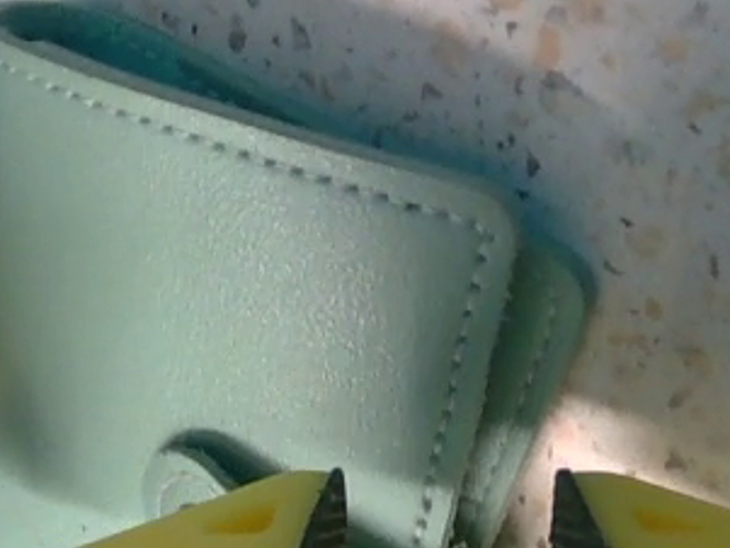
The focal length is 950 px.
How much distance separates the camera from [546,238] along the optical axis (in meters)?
0.097

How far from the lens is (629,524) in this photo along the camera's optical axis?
77 millimetres

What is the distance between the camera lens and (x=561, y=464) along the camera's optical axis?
0.355 ft

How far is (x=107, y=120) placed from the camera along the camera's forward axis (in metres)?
0.103

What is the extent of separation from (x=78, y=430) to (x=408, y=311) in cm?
5.4

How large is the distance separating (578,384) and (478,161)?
0.026 metres

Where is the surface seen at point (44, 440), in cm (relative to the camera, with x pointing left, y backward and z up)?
(4.2, -13.2, -2.2)

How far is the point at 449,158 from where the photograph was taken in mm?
101

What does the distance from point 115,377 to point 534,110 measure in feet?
0.197

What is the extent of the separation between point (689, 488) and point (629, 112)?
0.040 m

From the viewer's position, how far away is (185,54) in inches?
4.61

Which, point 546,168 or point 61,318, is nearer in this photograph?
point 546,168

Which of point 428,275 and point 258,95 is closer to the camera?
point 428,275

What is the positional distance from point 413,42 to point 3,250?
6.0 cm

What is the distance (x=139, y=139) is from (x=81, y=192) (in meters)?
0.012

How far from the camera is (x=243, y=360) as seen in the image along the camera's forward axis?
107mm

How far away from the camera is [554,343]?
0.097m

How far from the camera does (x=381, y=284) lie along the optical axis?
3.73 inches

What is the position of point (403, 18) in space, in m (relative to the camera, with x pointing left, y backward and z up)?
(-0.004, -0.098, 0.027)

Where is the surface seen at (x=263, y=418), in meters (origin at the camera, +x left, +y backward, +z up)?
(0.011, -0.109, -0.016)
